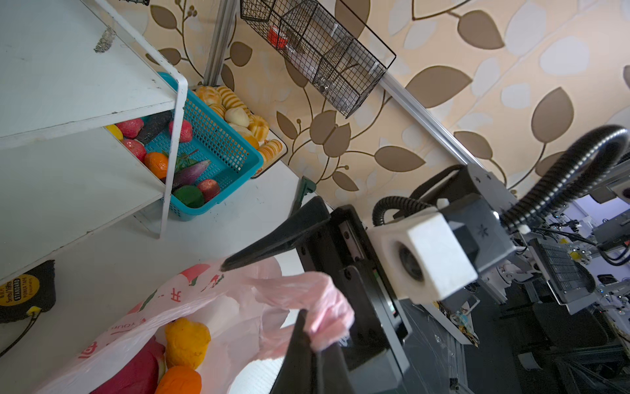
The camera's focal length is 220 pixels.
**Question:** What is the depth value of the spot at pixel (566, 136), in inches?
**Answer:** approximately 20.4 inches

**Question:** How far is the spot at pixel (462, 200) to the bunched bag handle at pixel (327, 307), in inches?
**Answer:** approximately 3.1 inches

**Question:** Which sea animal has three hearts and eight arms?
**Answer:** An octopus has three hearts and eight arms.

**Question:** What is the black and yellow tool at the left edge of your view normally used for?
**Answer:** It's a tape measure, normally used for measuring lengths.

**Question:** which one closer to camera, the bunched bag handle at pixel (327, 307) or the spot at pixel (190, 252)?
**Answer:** the bunched bag handle at pixel (327, 307)

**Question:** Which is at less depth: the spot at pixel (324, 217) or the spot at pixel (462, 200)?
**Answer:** the spot at pixel (462, 200)

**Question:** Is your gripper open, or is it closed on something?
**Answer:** Closed on a plastic bag

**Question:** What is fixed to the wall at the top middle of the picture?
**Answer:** A black wire basket

